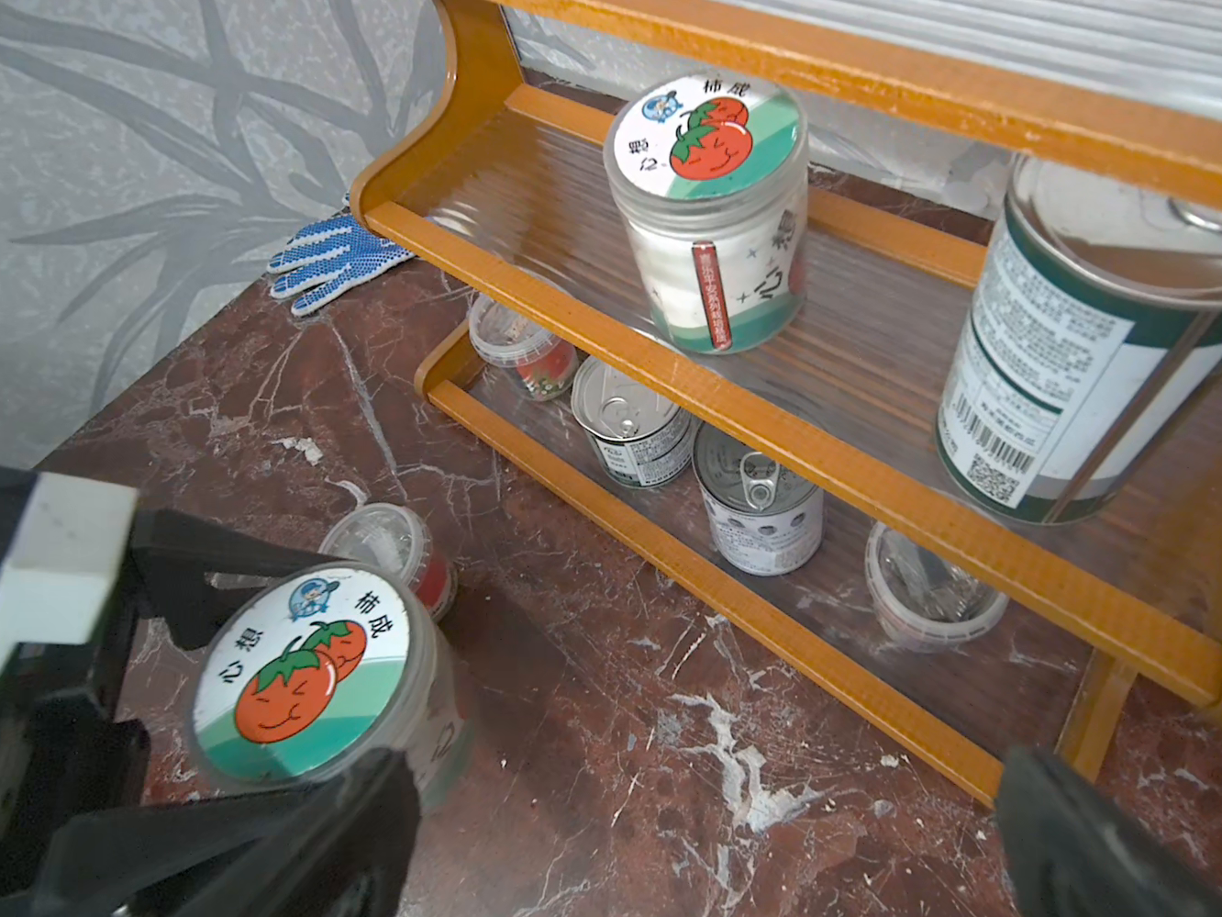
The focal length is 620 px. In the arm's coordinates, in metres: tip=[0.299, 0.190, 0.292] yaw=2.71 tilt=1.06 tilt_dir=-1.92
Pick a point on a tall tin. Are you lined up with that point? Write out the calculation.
Tall tin: pixel (1110, 344)
Going straight down, the gripper lands at: (785, 837)
Offset right in the image ≈ 0.098 m
Offset up in the image ≈ 0.091 m
Image right, in the arm's axes = (cos(yaw), sin(yaw)) = (cos(2.71), sin(2.71)) = (-0.908, 0.418)
Image up, in the arm's axes = (-sin(yaw), cos(yaw)) = (-0.418, -0.908)
Move = offset right * image right + offset up * image up = 0.098 * (-0.908, 0.418) + 0.091 * (-0.418, -0.908) = (-0.127, -0.042) m
Target = tip + move = (0.299, 0.190) + (-0.127, -0.042) = (0.172, 0.148) m
Distance to move = sqrt((-0.127)^2 + (-0.042)^2) = 0.134 m
Lined up (within 0.02 m)? 0.134 >= 0.02, so no
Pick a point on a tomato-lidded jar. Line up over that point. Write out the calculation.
Tomato-lidded jar: pixel (300, 686)
Going straight down, the gripper lands at: (785, 837)
Offset right in the image ≈ -0.170 m
Offset up in the image ≈ 0.039 m
Image right, in the arm's axes = (cos(yaw), sin(yaw)) = (cos(2.71), sin(2.71)) = (-0.908, 0.418)
Image up, in the arm's axes = (-sin(yaw), cos(yaw)) = (-0.418, -0.908)
Move = offset right * image right + offset up * image up = -0.170 * (-0.908, 0.418) + 0.039 * (-0.418, -0.908) = (0.138, -0.106) m
Target = tip + move = (0.299, 0.190) + (0.138, -0.106) = (0.437, 0.084) m
Distance to move = sqrt(0.138^2 + (-0.106)^2) = 0.174 m
Lined up already (within 0.02 m)? 0.174 >= 0.02, so no
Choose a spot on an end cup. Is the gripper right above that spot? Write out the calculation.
End cup: pixel (928, 592)
Going straight down, the gripper lands at: (785, 837)
Offset right in the image ≈ 0.080 m
Offset up in the image ≈ 0.094 m
Image right, in the arm's axes = (cos(yaw), sin(yaw)) = (cos(2.71), sin(2.71)) = (-0.908, 0.418)
Image up, in the arm's axes = (-sin(yaw), cos(yaw)) = (-0.418, -0.908)
Move = offset right * image right + offset up * image up = 0.080 * (-0.908, 0.418) + 0.094 * (-0.418, -0.908) = (-0.112, -0.052) m
Target = tip + move = (0.299, 0.190) + (-0.112, -0.052) = (0.187, 0.138) m
Distance to move = sqrt((-0.112)^2 + (-0.052)^2) = 0.123 m
Lined up (within 0.02 m)? 0.123 >= 0.02, so no
